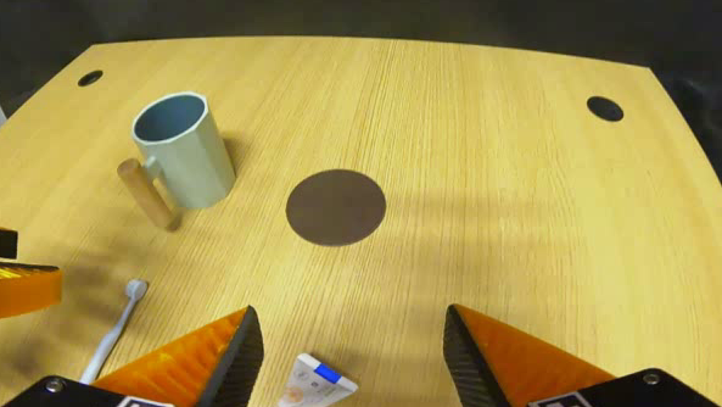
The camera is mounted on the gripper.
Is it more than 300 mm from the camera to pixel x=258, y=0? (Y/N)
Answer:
Y
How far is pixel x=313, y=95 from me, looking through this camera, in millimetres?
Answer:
469 mm
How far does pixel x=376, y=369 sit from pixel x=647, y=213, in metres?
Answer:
0.296 m
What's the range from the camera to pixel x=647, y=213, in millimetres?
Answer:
310 mm
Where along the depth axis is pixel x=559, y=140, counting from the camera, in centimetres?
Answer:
38.5 cm
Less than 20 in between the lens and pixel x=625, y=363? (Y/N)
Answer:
Y
